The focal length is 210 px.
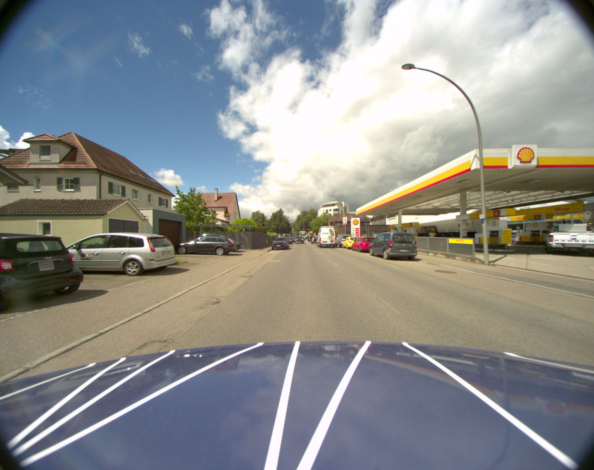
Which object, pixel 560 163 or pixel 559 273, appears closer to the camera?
pixel 559 273

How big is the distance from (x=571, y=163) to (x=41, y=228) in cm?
2887

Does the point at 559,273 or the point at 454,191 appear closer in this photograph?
the point at 559,273

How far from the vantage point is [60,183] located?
18.7 m

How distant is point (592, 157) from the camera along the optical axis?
440 inches

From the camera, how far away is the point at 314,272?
9.46m

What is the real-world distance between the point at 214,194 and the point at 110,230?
1318 inches

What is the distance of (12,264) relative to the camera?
4166 mm

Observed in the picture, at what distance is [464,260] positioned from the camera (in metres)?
11.9

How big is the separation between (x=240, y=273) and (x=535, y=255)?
1817cm

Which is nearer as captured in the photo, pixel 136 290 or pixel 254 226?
pixel 136 290

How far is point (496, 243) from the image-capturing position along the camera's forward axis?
14.5m

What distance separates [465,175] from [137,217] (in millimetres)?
20580

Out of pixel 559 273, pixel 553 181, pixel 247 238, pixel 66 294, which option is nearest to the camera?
pixel 66 294

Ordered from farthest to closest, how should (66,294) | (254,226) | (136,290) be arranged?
(254,226)
(136,290)
(66,294)

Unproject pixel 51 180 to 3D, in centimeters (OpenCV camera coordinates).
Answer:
(-2215, -514, 1876)

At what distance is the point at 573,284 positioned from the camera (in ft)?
23.3

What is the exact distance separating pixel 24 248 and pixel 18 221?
38.0ft

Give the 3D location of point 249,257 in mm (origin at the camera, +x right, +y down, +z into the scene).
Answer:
(-3781, 1587, 16325)

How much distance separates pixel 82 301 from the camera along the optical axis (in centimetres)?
528

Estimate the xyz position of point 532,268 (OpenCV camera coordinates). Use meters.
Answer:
(10.84, 1.45, 9.66)

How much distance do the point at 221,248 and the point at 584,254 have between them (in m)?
24.5

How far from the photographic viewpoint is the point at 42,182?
1874cm
